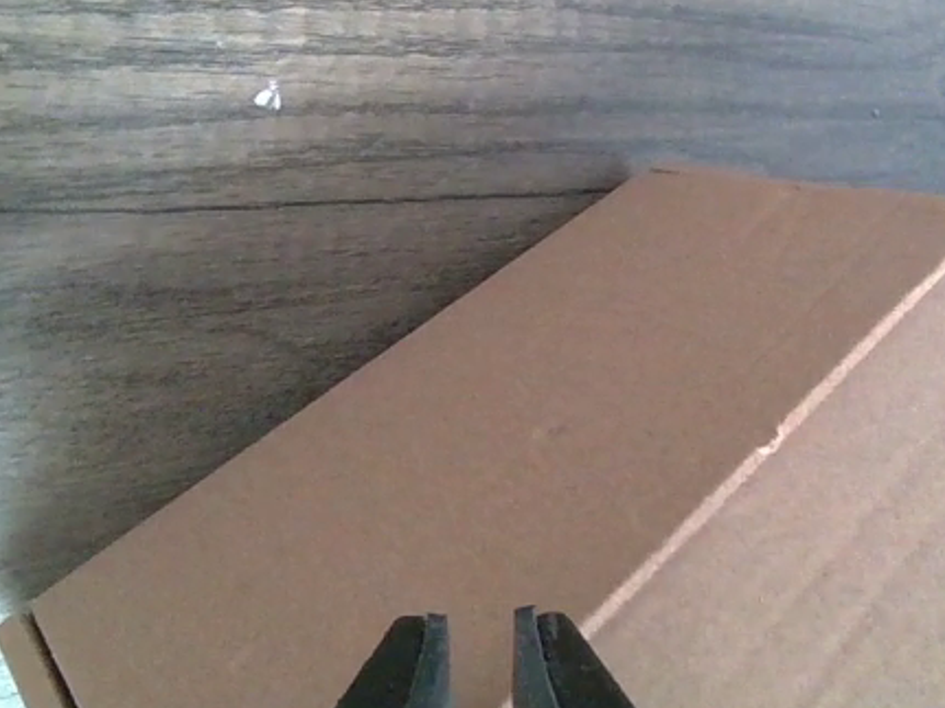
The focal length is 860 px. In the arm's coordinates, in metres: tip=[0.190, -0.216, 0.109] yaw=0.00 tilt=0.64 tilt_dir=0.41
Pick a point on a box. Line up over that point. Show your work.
Box: at (823, 446)
Spot straight below the gripper: (203, 439)
Gap right in the picture ≈ 0.064 m
Gap up in the picture ≈ 0.013 m
Picture right, in the arm's axes = (cos(yaw), sin(yaw)) = (cos(0.00), sin(0.00)) = (1.000, 0.000)
Picture up, in the arm's axes = (-sin(yaw), cos(yaw)) = (0.000, 1.000)
Move = gap right × picture right + gap up × picture up = 0.064 × (1.000, 0.000) + 0.013 × (0.000, 1.000) = (0.064, 0.013) m
Target = tip + move = (0.190, -0.216) + (0.064, 0.013) = (0.254, -0.203) m
Distance to move = √(0.064² + 0.013²) = 0.065 m
Lined up before moving (within 0.02 m)? 0.065 ≥ 0.02, so no
